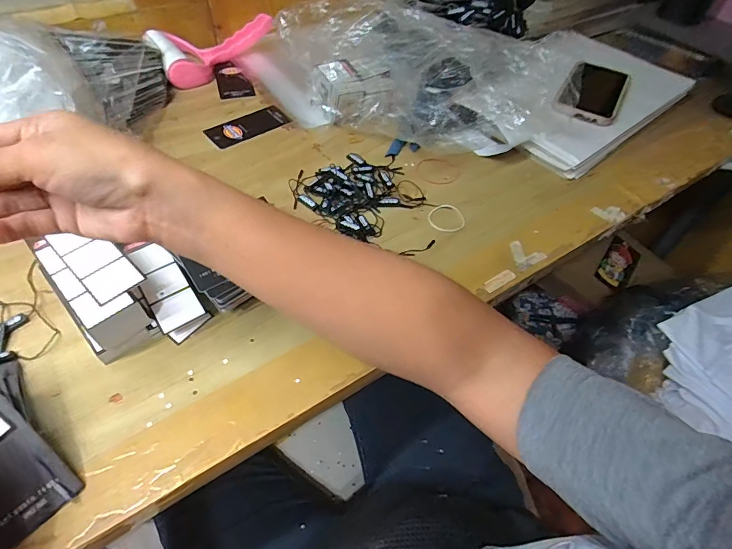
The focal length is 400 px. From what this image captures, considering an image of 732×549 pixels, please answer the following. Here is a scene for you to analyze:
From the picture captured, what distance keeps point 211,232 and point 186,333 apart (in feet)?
0.540

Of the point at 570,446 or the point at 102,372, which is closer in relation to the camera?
the point at 570,446

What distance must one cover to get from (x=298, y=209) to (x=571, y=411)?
1.075ft

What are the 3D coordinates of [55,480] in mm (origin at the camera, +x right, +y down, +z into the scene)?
(-200, 133, 260)

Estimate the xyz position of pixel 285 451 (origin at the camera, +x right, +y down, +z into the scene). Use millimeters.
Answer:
(-106, 232, 529)

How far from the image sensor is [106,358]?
1.034 feet

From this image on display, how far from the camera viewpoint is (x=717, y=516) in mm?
173

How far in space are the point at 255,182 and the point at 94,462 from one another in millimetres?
306

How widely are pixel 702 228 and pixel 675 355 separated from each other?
0.352m

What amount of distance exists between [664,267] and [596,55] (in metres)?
0.520

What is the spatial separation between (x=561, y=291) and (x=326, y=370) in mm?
734

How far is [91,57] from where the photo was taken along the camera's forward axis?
470 millimetres

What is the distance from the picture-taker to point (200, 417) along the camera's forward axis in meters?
0.300

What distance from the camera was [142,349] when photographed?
0.328 m

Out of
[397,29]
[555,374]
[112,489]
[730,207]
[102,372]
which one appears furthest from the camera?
[730,207]

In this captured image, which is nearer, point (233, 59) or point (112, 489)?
point (112, 489)

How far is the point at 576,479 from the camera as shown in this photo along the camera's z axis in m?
0.208

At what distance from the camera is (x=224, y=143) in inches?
20.00

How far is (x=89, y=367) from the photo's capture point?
1.040 feet

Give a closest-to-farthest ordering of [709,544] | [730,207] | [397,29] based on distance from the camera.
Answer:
[709,544] → [397,29] → [730,207]

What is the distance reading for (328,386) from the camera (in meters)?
0.320

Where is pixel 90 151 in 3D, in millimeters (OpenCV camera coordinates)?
(-128, -57, 188)

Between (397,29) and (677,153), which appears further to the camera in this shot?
(677,153)
